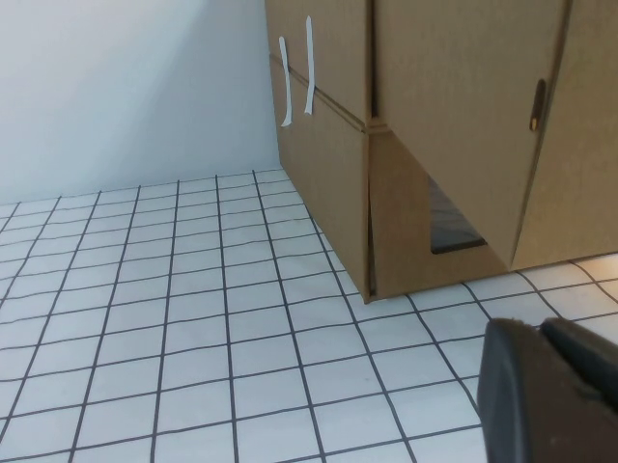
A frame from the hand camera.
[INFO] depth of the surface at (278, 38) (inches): 22.4
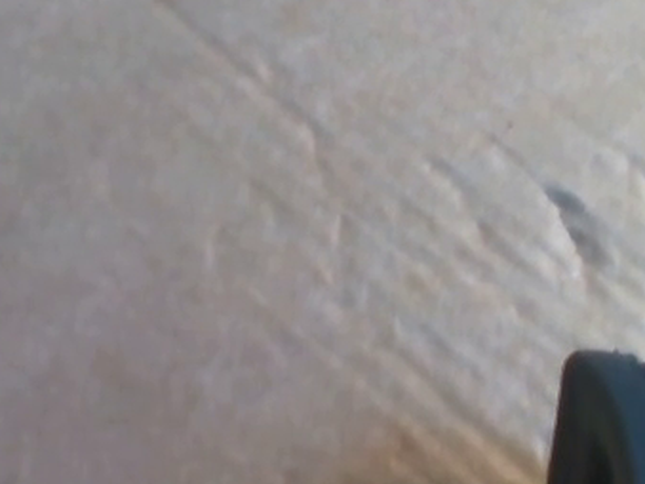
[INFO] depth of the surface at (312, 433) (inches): 4.7
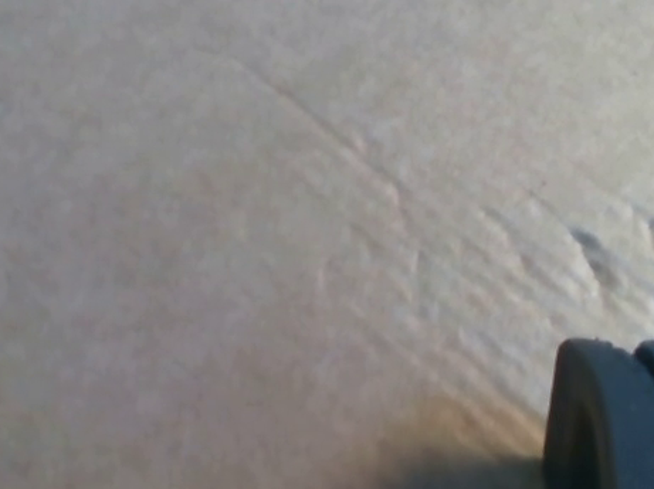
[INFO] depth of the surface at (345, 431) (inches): 4.6
